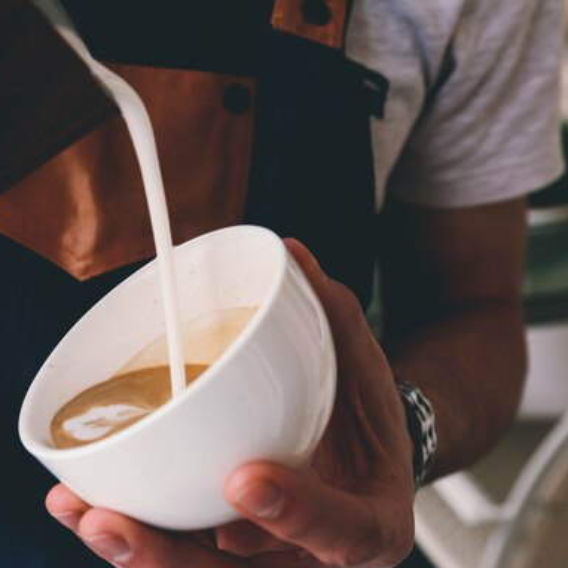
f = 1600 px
Input: how far away is the white ceramic cup at x=217, y=405 from the wristwatch at x=418, y=430
Roughly is fine.
Output: 209mm.
Input: Tell me the distance from the camera to the white ceramic cup. Roughly is fine.
Output: 500mm.
Input: what depth is the wristwatch at
Roughly is fine.
Output: 686mm.
Input: What's the depth of the point at x=98, y=339 in this frame? Roughly is fine.
Output: 591mm.
Input: The point at x=348, y=393 and the point at x=98, y=339: distance? Roughly is fine.
Output: 96mm.
Input: What distance is there between the point at x=31, y=17 and the point at x=275, y=330? Roughly is fine.
Output: 125mm.
Input: Compare the point at x=275, y=330 with the point at x=348, y=393: which one is closer to the camera?
Output: The point at x=275, y=330.
